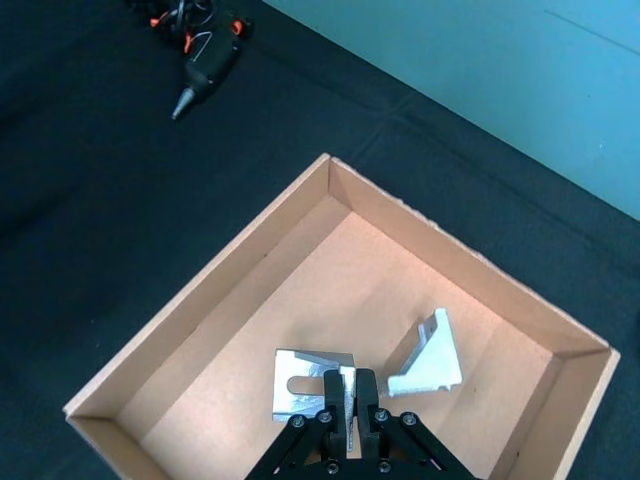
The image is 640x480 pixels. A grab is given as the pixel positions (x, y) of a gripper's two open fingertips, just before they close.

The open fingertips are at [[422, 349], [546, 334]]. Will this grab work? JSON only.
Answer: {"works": false, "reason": "finger_hits_object"}

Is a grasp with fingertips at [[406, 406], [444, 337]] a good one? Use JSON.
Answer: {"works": false, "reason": "finger_hits_object"}

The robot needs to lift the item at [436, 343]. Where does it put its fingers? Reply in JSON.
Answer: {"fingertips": [[376, 418], [455, 321]]}

